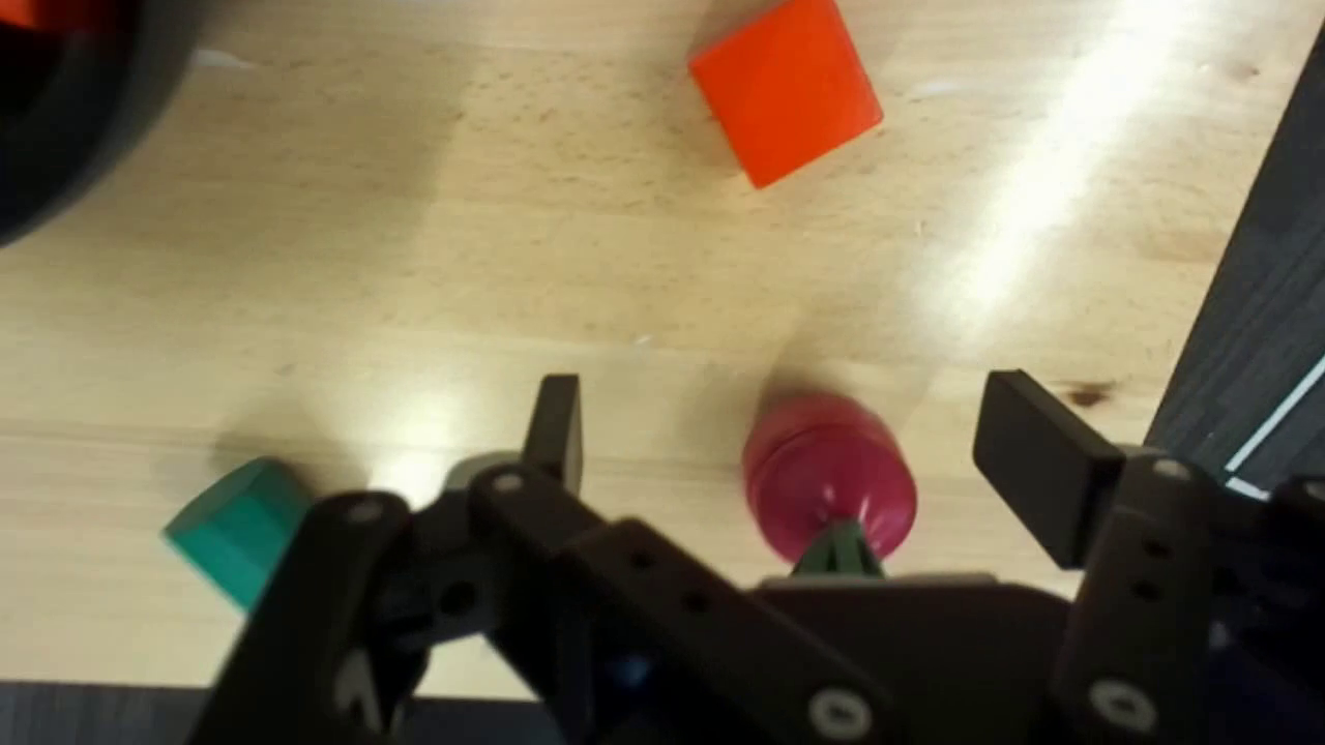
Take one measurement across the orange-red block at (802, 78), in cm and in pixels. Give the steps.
Real size ≈ 3.6 cm
Edges: (721, 123), (854, 50)
Size in the image = √((854 − 721)² + (123 − 50)²) = 152 px
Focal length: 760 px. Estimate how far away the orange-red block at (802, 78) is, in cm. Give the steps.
Distance = focal length × real size / size in the image = 760 × 3.6 / 152 = 18.0 cm
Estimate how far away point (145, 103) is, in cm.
20.3
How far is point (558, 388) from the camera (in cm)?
14.9
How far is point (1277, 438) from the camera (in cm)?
117.7
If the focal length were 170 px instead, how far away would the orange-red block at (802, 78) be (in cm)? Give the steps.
Distance = focal length × real size / size in the image = 170 × 3.6 / 152 = 4.0 cm
